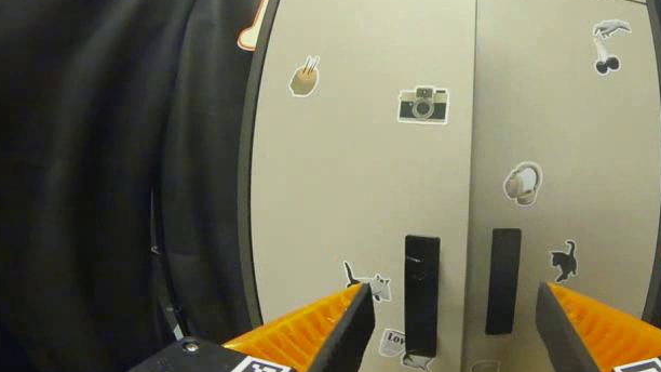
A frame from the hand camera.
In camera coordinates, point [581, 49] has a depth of 27.2 centimetres.
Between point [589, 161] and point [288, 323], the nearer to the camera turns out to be point [288, 323].
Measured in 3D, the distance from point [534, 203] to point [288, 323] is 27.4 centimetres.
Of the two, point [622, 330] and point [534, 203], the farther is point [534, 203].
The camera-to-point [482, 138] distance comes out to 30.2 centimetres.
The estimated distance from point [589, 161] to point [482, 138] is 11.9 centimetres.
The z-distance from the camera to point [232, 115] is 79.3 centimetres.
